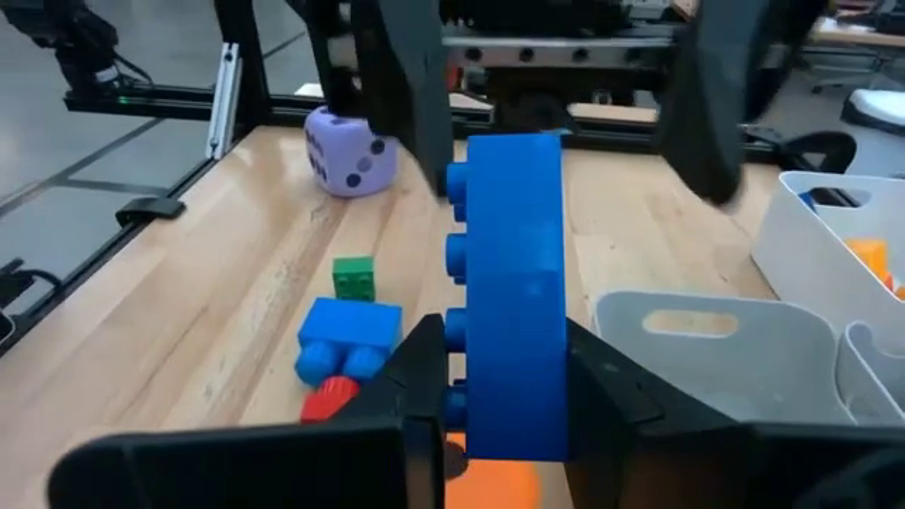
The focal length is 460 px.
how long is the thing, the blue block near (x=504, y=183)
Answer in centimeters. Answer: about 6.1 cm
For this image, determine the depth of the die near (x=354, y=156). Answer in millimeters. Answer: about 466 mm
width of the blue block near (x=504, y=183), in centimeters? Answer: about 1.9 cm
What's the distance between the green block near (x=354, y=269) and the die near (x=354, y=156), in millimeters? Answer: about 162 mm
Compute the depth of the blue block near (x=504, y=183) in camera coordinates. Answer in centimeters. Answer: about 9.0 cm
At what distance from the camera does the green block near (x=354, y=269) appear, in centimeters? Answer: about 35.2 cm
